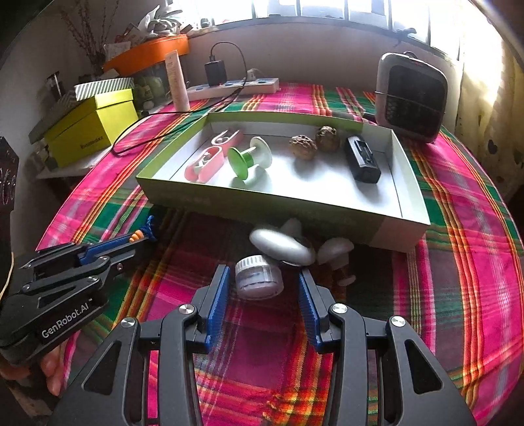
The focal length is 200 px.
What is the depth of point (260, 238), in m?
0.116
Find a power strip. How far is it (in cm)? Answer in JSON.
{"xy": [233, 87], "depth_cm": 39.2}
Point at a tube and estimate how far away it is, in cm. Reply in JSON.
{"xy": [177, 82], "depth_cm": 31.5}
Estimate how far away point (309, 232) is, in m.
0.141
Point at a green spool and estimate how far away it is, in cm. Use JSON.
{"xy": [246, 160], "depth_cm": 18.0}
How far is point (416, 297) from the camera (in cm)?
10.4
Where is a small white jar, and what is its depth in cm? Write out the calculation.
Pixel: (259, 277)
Edge pixels: (235, 282), (281, 273)
Apparent size = √((281 − 235)² + (282 − 273)²) = 47 px
True size ≈ 2.6 cm
Distance = focal length × true size / apparent size = 200 × 2.6 / 47 = 11.1 cm
